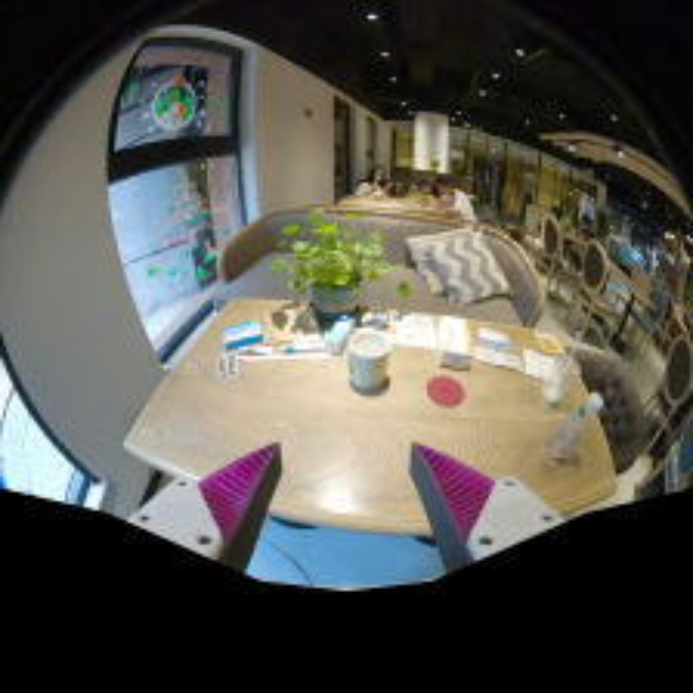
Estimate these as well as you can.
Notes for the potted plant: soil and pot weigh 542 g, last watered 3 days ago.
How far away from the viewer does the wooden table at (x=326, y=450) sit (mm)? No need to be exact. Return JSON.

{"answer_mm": 460}

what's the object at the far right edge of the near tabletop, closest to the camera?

a clear bottle

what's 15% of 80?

12

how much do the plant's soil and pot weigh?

The soil and pot weigh 542 g.

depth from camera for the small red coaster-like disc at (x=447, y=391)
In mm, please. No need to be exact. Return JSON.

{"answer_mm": 568}

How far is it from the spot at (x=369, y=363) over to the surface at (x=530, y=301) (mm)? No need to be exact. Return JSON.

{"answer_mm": 1134}

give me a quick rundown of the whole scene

It's a fisheye view of a café-like room, with two gripper fingers pointing at a wooden table that holds assorted small items. Behind the table is a curved sofa, with people seated further back. There are windows on the left and more chairs on the right under a dark ceiling with small lights.

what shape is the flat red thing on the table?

It's round, like a disc.

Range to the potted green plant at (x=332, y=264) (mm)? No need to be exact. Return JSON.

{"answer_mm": 653}

